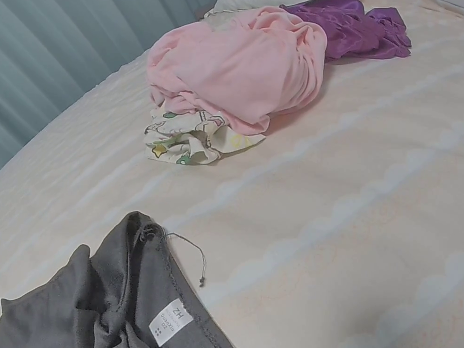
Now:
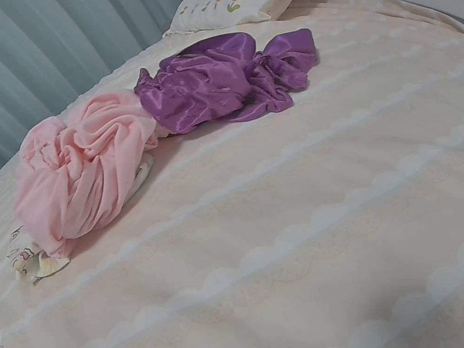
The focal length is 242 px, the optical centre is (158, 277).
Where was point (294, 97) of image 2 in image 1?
[408, 49]
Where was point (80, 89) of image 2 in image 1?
[112, 66]
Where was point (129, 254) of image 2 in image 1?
[354, 123]
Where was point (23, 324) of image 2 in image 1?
[218, 202]
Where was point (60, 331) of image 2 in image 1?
[309, 186]
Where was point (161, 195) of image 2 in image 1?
[349, 91]
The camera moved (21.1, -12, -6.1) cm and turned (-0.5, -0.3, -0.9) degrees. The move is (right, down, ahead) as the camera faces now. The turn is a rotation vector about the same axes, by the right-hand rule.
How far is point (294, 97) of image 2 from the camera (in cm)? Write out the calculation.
In image 1: (408, 49)
Lens distortion: too large to triangulate
Depth by eye: about 21.1 cm
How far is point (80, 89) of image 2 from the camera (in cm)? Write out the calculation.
In image 1: (112, 66)
Lens distortion: too large to triangulate
Depth by eye: about 111.3 cm
